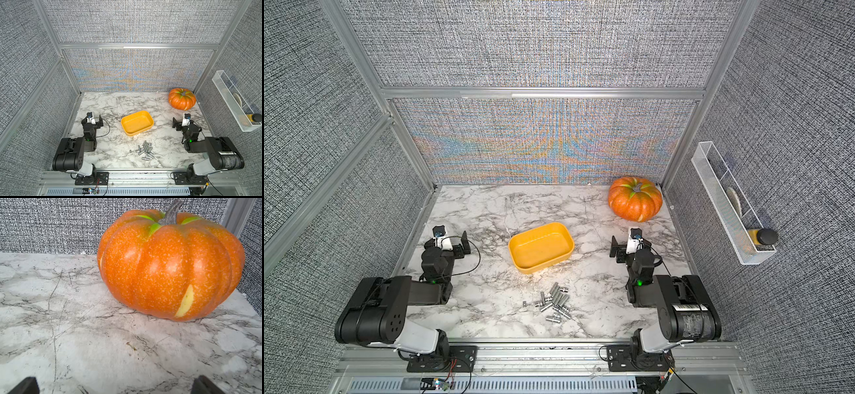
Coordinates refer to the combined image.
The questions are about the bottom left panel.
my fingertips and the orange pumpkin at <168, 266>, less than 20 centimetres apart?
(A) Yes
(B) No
(A)
